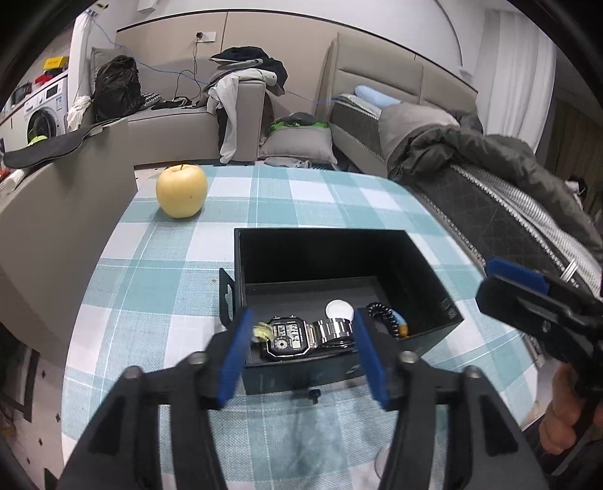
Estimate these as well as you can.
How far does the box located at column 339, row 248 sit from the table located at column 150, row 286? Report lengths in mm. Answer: 202
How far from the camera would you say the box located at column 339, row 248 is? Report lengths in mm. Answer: 225
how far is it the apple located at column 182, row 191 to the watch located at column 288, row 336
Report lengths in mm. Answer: 214
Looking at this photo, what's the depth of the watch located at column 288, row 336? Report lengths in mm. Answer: 181
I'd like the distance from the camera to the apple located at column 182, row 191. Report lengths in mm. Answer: 255
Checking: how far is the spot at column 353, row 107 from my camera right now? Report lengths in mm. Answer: 1232
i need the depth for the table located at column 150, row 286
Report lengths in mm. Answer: 207
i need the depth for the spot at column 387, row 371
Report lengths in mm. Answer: 70
